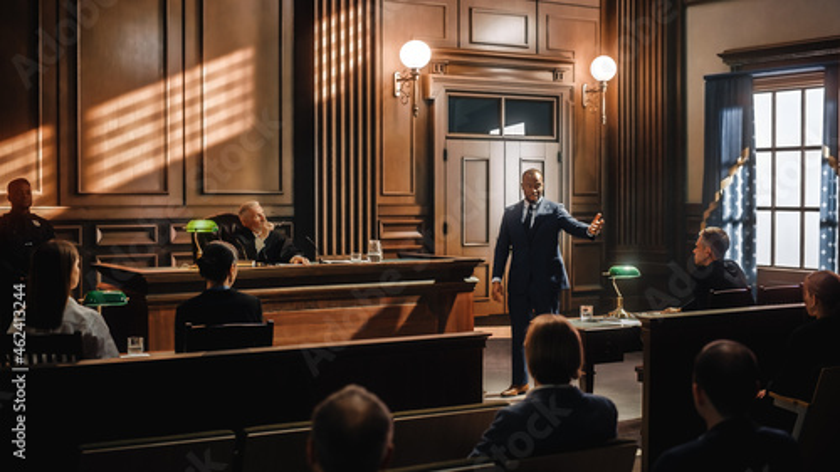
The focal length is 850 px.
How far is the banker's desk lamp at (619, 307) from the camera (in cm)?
499.6
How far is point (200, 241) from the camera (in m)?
5.105
